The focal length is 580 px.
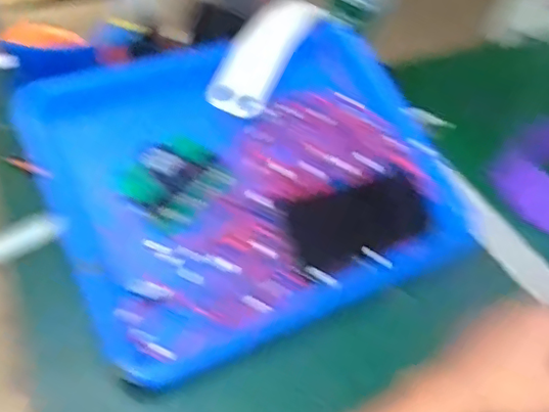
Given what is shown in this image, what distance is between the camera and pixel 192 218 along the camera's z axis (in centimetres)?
46.2

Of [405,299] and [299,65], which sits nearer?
[405,299]

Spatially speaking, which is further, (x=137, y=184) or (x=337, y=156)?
(x=337, y=156)

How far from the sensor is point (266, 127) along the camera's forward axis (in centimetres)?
51.0

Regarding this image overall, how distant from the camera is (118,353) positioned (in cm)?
39.2

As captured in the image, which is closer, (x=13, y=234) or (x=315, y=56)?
(x=13, y=234)

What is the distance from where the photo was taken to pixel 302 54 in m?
0.575

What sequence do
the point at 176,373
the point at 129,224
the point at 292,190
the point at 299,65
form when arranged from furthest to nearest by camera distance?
1. the point at 299,65
2. the point at 292,190
3. the point at 129,224
4. the point at 176,373

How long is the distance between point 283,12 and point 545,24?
1.739ft

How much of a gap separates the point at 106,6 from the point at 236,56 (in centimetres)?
21.1

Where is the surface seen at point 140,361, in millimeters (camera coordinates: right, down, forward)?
(-92, 107, 398)

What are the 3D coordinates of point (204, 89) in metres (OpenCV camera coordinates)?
(-0.061, -0.102, 0.503)

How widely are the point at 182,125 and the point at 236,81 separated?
65 millimetres

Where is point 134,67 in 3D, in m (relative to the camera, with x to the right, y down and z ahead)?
(-0.120, -0.118, 0.487)

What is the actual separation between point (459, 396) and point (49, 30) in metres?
0.539

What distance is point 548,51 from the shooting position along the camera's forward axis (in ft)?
3.002

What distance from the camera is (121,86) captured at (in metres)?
0.480

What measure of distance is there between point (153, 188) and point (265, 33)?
18.8cm

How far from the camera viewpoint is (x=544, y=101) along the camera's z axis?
97.0 centimetres

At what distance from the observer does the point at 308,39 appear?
0.576 m

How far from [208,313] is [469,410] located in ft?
0.613

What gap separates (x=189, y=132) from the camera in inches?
19.50

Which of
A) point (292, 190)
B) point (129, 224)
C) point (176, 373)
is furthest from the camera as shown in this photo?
point (292, 190)
